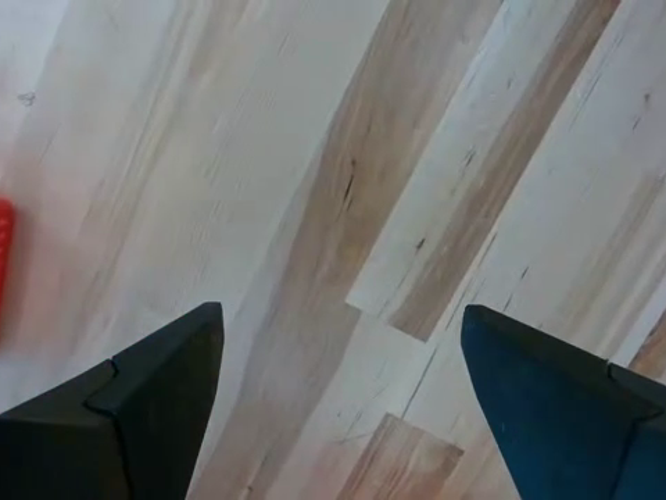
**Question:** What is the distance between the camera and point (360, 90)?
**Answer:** Its depth is about 20.4 cm.

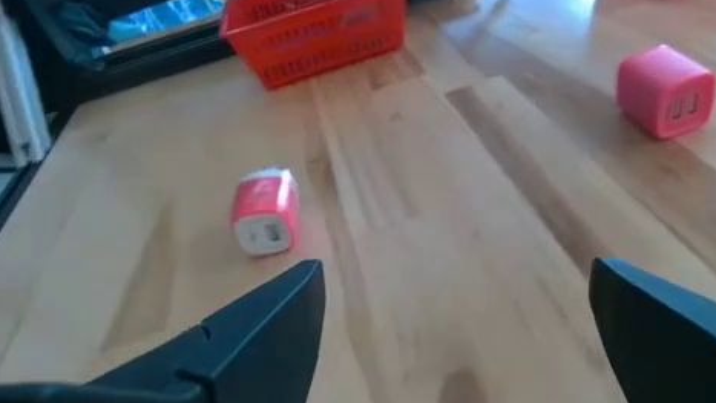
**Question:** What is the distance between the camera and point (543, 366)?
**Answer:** Its depth is about 17.2 cm.

